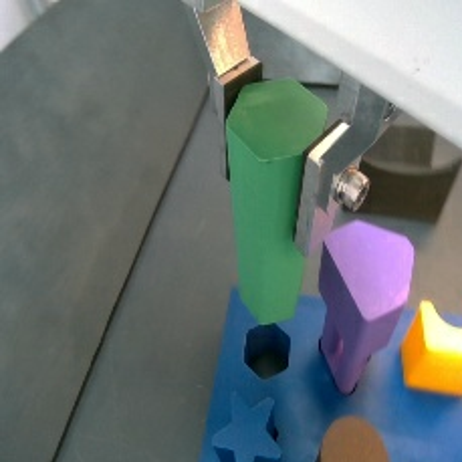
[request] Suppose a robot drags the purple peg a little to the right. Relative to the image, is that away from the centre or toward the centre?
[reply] Away from the centre
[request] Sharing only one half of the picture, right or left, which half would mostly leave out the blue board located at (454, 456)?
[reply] Left
